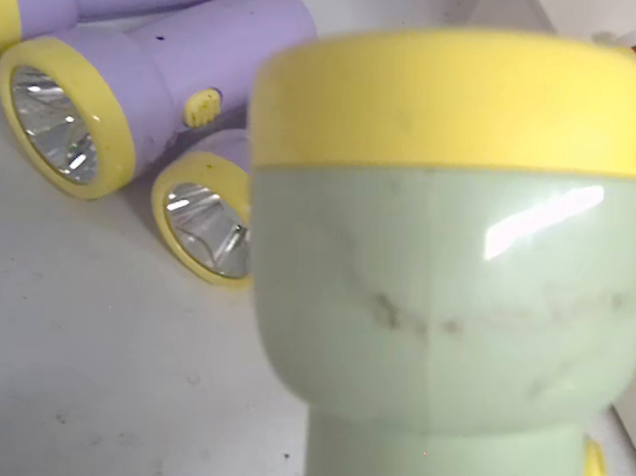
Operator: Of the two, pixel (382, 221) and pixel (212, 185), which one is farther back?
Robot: Pixel (212, 185).
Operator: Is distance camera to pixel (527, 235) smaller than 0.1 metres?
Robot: Yep.
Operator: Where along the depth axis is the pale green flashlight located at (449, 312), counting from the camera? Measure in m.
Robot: 0.048 metres.
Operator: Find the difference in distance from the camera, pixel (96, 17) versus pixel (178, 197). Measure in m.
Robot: 0.040 metres.
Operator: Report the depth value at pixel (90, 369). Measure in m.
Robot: 0.196 metres.
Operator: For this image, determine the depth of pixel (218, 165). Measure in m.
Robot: 0.196 metres.
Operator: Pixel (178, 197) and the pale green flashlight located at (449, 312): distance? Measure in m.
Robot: 0.170 metres.
